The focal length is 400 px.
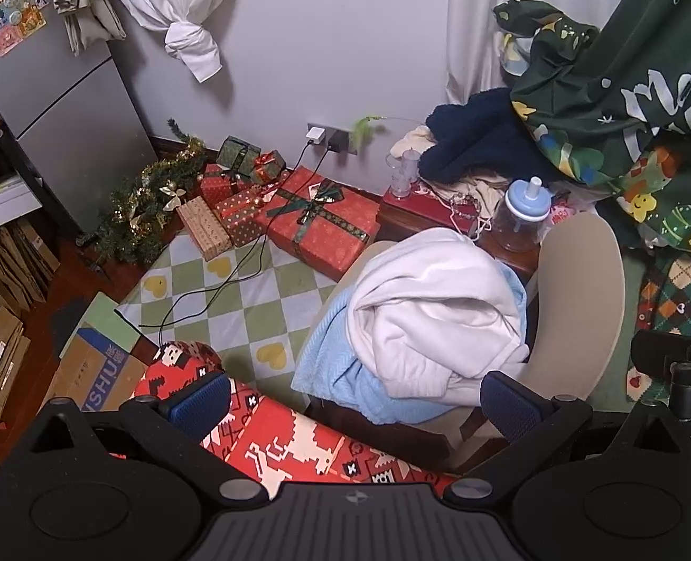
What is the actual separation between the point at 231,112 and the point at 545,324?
4.288 ft

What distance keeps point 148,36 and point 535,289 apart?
153.1 cm

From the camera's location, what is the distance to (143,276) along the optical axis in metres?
1.351

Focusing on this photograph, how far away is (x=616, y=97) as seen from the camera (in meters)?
0.455

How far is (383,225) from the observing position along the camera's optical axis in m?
0.832

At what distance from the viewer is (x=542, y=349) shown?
1.671 ft

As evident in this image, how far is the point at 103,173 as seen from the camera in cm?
143.6

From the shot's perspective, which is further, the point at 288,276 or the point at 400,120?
the point at 288,276

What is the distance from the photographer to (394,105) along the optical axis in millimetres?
1025

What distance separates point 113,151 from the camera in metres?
1.444

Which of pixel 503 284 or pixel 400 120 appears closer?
pixel 503 284

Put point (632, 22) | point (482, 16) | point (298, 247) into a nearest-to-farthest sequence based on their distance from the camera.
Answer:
1. point (632, 22)
2. point (482, 16)
3. point (298, 247)

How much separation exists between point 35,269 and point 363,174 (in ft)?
4.770

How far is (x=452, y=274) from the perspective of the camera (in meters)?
0.567

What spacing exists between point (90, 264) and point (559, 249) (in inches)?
65.67

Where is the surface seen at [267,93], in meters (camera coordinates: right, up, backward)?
(-0.267, 0.633, -1.195)

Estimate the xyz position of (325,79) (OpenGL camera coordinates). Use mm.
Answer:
(-63, 598, -1050)

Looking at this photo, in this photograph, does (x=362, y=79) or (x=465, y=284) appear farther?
(x=362, y=79)

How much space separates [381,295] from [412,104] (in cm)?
66.8

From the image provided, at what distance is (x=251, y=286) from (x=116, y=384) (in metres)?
0.596

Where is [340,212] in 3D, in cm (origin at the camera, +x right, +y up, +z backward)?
(-1.5, 20.0, -113.7)

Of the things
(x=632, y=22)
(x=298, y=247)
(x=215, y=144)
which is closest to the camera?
(x=632, y=22)

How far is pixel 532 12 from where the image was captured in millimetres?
554
